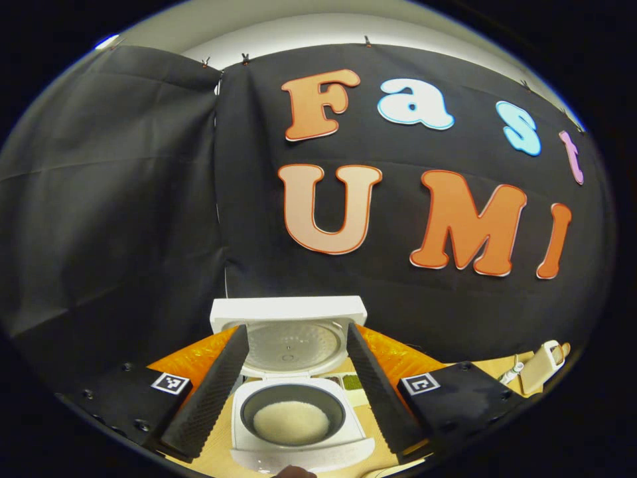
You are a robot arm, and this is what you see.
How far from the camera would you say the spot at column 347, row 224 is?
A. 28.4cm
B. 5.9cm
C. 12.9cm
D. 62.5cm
D
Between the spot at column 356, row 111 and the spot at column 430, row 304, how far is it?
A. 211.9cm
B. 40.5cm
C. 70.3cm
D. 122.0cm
C
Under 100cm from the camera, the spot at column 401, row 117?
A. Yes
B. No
A
